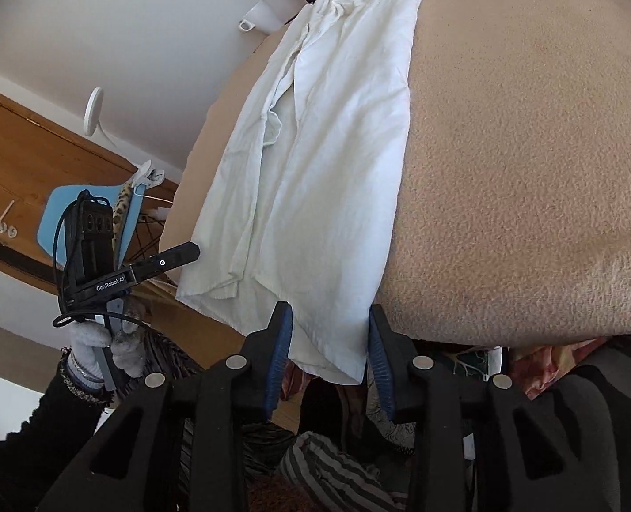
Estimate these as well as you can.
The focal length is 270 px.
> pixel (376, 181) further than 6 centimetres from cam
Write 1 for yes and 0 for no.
1
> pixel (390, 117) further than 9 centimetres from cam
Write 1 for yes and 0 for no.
1
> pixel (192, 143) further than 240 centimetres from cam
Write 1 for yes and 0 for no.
0
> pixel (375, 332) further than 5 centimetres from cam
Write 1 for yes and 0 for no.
1
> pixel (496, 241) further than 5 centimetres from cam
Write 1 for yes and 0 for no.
1
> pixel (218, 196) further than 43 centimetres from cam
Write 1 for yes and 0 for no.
0
